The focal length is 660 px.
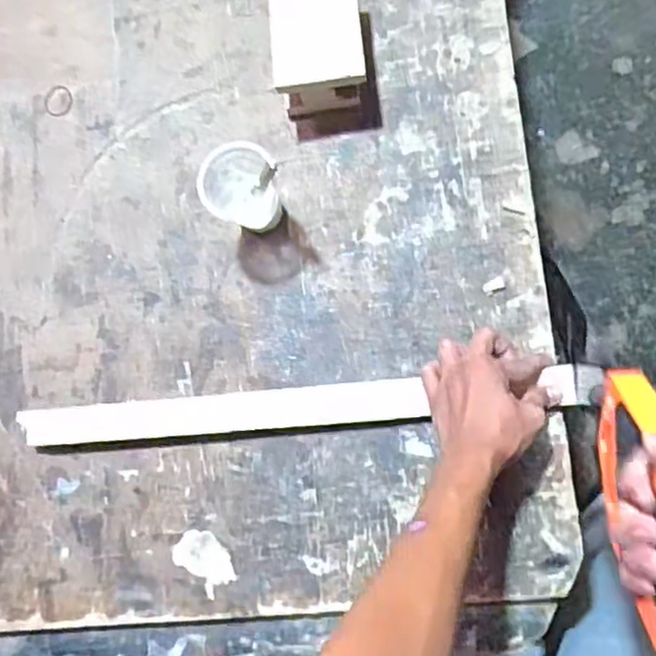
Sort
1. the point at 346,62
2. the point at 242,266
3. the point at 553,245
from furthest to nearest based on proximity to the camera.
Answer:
the point at 553,245, the point at 242,266, the point at 346,62

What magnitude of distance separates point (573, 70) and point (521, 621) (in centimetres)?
117.5

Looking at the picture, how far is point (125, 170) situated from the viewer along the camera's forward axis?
68.8 centimetres

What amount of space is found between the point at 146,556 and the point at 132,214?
0.347 m

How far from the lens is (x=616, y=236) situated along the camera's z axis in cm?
134.7

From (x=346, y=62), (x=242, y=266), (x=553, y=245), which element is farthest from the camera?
(x=553, y=245)

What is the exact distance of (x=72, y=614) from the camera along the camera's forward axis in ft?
2.164

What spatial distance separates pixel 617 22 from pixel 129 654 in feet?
4.778

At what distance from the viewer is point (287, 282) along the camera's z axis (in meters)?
0.663

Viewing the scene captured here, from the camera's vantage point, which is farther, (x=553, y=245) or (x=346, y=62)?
(x=553, y=245)

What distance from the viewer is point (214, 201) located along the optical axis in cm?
60.7

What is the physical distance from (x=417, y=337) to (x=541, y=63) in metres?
1.018

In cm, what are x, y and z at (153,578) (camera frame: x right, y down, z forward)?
(-17.2, 24.7, 64.5)

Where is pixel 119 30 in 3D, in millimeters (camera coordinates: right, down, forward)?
(-227, -323, 713)

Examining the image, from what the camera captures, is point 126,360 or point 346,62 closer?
point 346,62

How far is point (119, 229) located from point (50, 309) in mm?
112

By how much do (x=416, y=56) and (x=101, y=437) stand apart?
501mm

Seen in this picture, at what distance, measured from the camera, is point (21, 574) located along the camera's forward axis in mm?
668

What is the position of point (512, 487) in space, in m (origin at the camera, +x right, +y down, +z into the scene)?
(0.172, 0.150, 0.614)

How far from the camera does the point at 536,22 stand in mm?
1405

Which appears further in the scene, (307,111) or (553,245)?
(553,245)

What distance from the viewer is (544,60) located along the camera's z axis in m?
1.394

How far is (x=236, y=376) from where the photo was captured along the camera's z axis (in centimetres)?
66.1
